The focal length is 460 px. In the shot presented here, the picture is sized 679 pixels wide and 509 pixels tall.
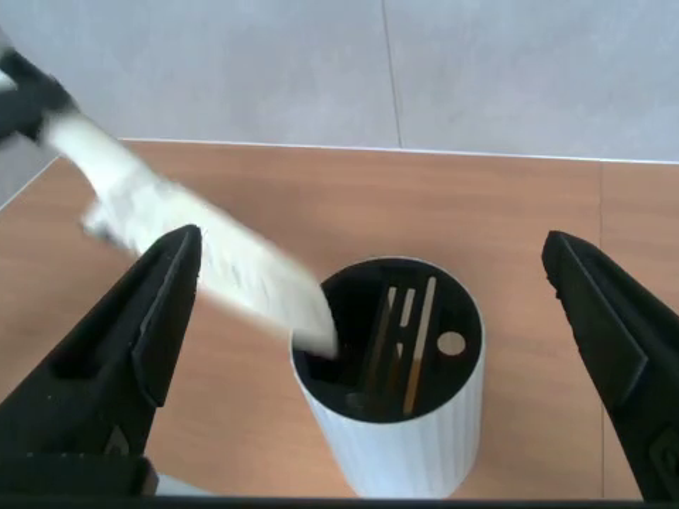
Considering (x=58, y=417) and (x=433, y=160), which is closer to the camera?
(x=58, y=417)

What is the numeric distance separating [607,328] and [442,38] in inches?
25.43

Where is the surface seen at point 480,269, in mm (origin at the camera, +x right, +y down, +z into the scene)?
(193, 20, 631)

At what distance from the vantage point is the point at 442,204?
0.741m

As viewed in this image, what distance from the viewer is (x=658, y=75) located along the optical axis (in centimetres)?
59.1

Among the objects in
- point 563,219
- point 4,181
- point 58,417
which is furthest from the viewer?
point 4,181

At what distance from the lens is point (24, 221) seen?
968 mm

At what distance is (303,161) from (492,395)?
0.546 meters

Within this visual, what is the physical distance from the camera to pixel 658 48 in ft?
1.865

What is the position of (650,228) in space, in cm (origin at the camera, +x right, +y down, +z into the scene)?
(42.9, -3.6, 63.0)

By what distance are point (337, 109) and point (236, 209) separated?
0.254m

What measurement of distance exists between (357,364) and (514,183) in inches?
19.36

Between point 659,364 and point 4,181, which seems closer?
point 659,364

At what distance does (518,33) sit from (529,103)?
0.107 m

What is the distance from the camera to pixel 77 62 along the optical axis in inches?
36.44

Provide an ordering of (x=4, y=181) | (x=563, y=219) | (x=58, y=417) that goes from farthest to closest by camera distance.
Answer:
(x=4, y=181) > (x=563, y=219) > (x=58, y=417)

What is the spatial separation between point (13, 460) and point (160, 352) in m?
0.034

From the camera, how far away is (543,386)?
1.654 feet

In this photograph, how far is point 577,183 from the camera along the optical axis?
69.2 cm

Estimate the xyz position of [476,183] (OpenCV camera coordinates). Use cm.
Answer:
(21.9, -11.5, 74.0)

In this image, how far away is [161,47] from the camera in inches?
32.41

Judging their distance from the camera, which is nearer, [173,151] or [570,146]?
[570,146]

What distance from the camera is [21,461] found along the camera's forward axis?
0.062 m
